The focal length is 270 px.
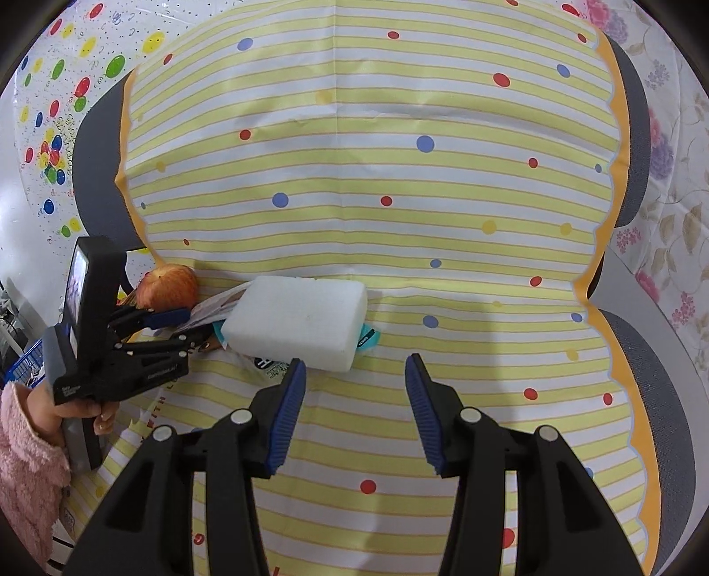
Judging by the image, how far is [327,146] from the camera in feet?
0.655

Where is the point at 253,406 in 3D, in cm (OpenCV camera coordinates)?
(-3.6, 3.8, 8.7)

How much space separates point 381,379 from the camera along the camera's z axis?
0.663ft

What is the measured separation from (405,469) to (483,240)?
0.206 meters

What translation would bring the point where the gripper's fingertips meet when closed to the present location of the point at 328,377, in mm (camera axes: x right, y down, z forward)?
(-20, 24, 73)

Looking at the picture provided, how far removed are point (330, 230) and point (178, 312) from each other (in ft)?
0.618

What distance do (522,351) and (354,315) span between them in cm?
15.3

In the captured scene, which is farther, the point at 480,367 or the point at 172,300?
the point at 172,300

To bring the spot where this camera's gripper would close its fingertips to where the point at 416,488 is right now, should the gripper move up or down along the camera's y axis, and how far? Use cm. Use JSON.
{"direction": "down", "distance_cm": 8.1}

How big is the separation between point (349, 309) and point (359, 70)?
0.194 m

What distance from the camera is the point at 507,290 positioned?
260mm

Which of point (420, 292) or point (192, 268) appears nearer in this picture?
point (420, 292)

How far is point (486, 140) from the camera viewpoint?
17.9cm

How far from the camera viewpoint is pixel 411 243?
0.251m

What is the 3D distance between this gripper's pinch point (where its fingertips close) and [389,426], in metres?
0.070

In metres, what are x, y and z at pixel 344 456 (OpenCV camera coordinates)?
(-0.006, 0.102, 0.156)

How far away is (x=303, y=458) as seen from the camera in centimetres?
15.5

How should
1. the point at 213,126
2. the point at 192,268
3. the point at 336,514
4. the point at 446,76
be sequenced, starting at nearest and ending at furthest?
the point at 336,514 < the point at 446,76 < the point at 213,126 < the point at 192,268

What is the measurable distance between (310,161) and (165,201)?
0.177 metres

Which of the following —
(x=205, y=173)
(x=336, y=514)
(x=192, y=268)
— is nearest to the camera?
(x=336, y=514)

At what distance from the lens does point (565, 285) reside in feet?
0.814

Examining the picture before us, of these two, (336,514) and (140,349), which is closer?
(336,514)

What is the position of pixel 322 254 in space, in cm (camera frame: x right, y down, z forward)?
(-3.1, -4.5, 27.0)

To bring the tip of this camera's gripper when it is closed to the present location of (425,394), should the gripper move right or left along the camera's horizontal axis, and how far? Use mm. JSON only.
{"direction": "right", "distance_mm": 24}

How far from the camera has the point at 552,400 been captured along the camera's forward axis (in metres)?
0.163

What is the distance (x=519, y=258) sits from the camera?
0.239 m

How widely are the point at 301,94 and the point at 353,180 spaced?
90mm
